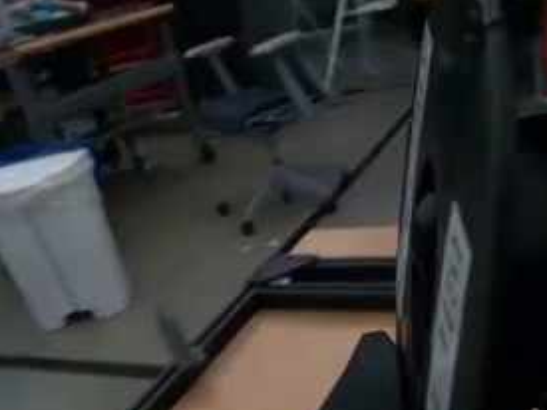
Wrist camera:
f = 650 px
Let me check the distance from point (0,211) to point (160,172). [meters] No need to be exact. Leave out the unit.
1.97
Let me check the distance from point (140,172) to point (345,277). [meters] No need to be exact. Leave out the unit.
3.94
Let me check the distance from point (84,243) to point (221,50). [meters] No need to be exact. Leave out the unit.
1.29
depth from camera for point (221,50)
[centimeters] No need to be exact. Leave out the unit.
331
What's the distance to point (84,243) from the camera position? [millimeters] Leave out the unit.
2516
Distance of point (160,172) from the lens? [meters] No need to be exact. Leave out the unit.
4.37
